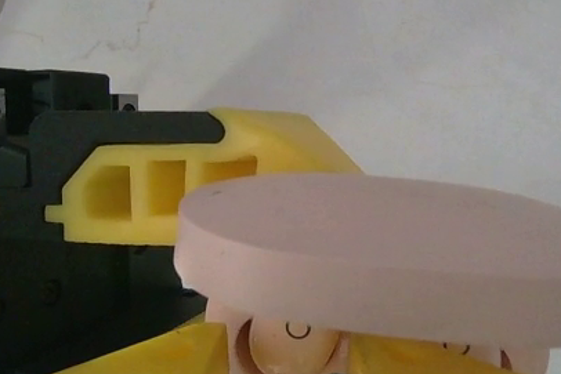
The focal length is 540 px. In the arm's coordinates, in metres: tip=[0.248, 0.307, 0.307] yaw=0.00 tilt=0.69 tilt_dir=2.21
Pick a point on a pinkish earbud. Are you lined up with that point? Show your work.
Pinkish earbud: at (281, 345)
Where the gripper would land, going straight down: (288, 349)
Gap right in the image ~ -0.001 m
Gap up in the image ~ 0.000 m
Image right, in the arm's axes = (cos(yaw), sin(yaw)) = (cos(0.00), sin(0.00)) = (1.000, 0.000)
Image up, in the arm's axes = (-sin(yaw), cos(yaw)) = (0.000, 1.000)
Move = gap right * image right + gap up * image up = -0.001 * (1.000, 0.000) + 0.000 * (0.000, 1.000) = (-0.001, 0.000) m
New position = tip + move = (0.248, 0.307) + (-0.001, 0.000) = (0.247, 0.307) m
Length of the move = sqrt((-0.001)**2 + 0.000**2) = 0.001 m
Lined up (within 0.02 m)? 0.001 < 0.02, so yes
